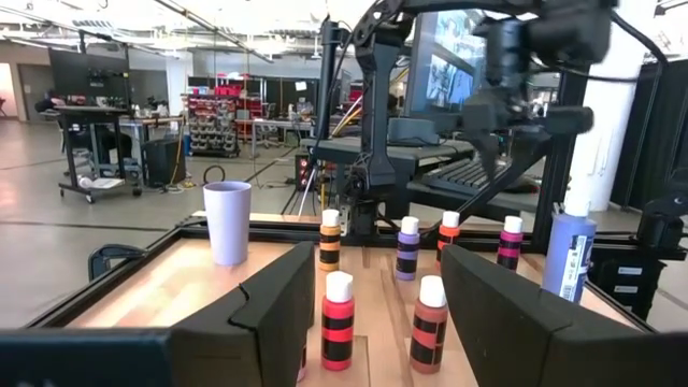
offset fingertips→the white cap seen at <433, 299>, gripper frame, all three axes
a) 0.075 m to the right, then 0.158 m up, then 0.193 m forward b) 0.075 m to the left, then 0.158 m up, then 0.193 m forward c) 0.075 m to the left, then 0.158 m down, then 0.193 m forward d) 0.075 m to the right, then 0.158 m down, then 0.193 m forward
d) 0.075 m to the right, then 0.158 m down, then 0.193 m forward
